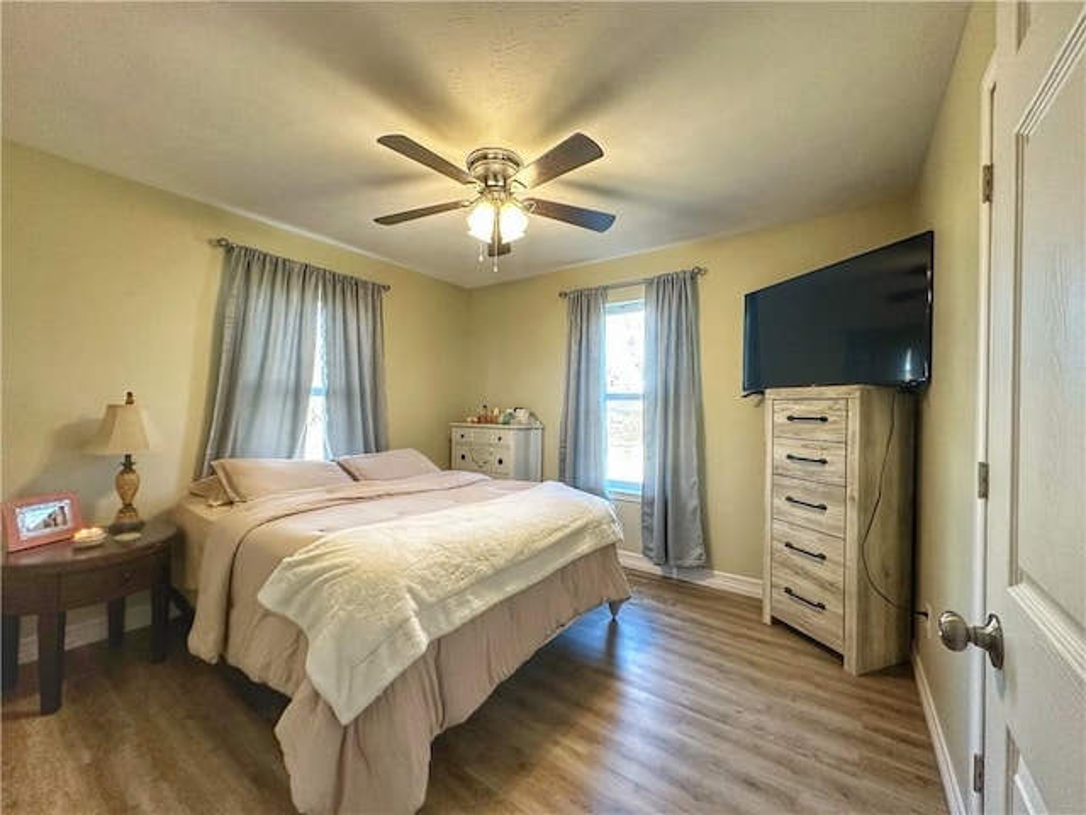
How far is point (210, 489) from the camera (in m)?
2.61
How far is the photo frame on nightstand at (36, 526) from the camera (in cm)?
202.0
